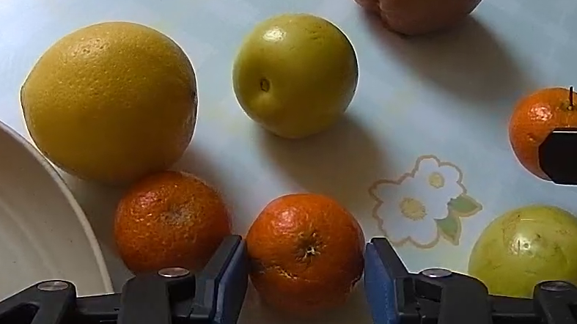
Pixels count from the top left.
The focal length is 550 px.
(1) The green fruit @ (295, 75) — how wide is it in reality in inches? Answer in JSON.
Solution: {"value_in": 1.8}
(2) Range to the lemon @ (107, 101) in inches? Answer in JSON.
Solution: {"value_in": 6.4}
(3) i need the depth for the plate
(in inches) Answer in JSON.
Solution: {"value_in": 6.7}
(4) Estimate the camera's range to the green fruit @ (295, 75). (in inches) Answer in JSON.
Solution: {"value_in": 7.6}
